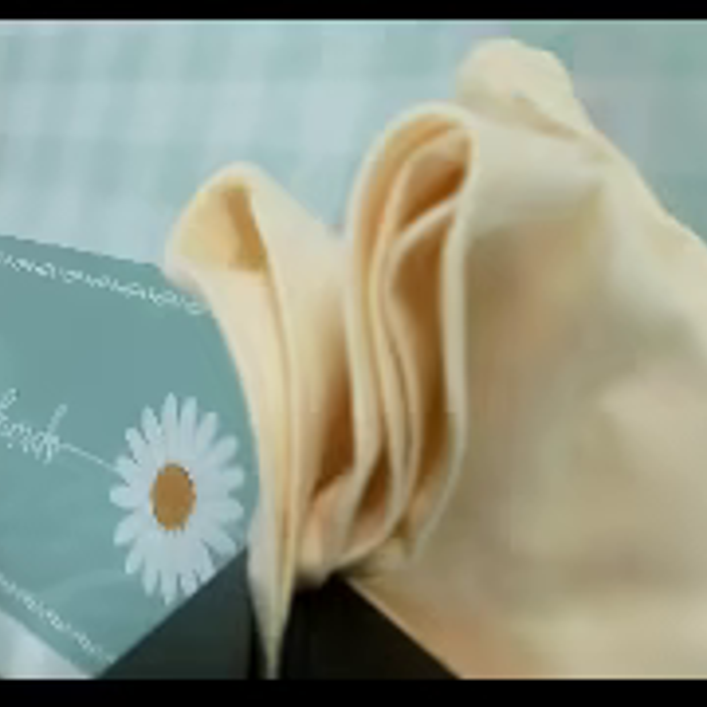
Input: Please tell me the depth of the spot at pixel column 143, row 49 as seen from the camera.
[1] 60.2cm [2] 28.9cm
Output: [1]
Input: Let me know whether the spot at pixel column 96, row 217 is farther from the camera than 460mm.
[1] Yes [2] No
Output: [1]
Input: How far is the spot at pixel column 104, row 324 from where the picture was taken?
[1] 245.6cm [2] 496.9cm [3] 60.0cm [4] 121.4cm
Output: [3]
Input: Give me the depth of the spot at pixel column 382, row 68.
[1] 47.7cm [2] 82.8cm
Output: [1]
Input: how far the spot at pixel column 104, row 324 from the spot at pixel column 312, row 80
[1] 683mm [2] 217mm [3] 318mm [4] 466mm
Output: [2]
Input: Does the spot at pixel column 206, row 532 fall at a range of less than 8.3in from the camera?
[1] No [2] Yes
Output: [1]
